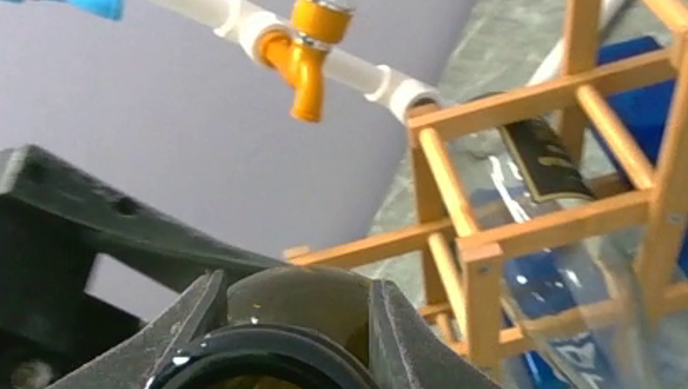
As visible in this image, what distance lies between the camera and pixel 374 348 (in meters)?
0.112

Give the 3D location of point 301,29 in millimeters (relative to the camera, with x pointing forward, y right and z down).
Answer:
(478, -28, -109)

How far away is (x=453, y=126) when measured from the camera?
462 millimetres

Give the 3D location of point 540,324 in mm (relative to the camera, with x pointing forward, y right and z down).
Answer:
(451, 121, 81)

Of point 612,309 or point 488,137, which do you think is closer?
point 612,309

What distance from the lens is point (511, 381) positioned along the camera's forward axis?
0.528 metres

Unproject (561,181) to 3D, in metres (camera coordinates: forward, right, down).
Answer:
(0.440, 0.131, -0.008)

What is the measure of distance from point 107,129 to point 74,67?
70 mm

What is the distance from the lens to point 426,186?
51.2cm

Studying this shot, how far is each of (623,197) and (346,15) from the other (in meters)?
0.207

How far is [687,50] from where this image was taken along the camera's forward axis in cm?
31.7

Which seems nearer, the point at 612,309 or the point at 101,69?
the point at 612,309

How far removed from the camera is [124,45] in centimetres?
72.2

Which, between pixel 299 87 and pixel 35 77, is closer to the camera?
pixel 299 87

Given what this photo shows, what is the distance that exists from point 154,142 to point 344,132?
8.80 inches

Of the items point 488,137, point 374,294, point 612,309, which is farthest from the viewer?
point 488,137

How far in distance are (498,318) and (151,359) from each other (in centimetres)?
35.3

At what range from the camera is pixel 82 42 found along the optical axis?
70.6 centimetres

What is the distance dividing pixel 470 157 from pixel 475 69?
356mm

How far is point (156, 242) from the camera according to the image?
26.1 centimetres

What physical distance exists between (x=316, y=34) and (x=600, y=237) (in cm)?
21.8

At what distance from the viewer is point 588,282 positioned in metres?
0.424

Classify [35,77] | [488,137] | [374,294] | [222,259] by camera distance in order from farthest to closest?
[35,77]
[488,137]
[222,259]
[374,294]
